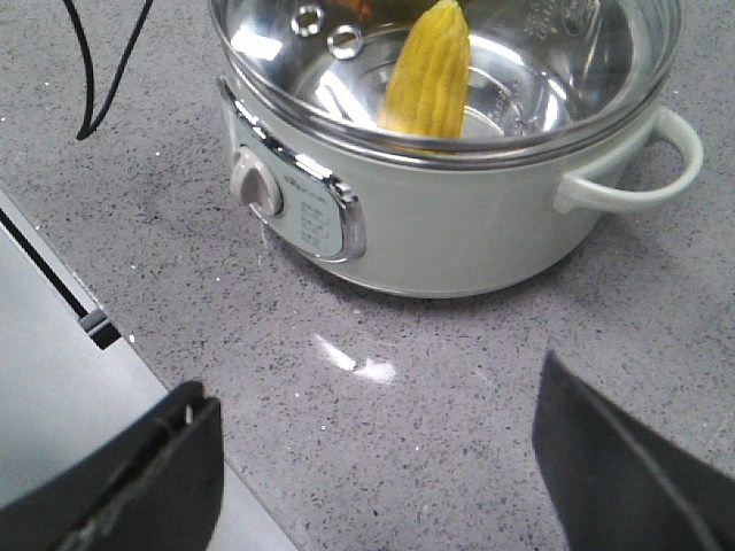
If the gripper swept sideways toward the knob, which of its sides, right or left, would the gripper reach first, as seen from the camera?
right
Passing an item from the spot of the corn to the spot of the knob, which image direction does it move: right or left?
left
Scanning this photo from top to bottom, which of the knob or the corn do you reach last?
the knob
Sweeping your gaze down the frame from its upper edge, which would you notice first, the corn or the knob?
the corn
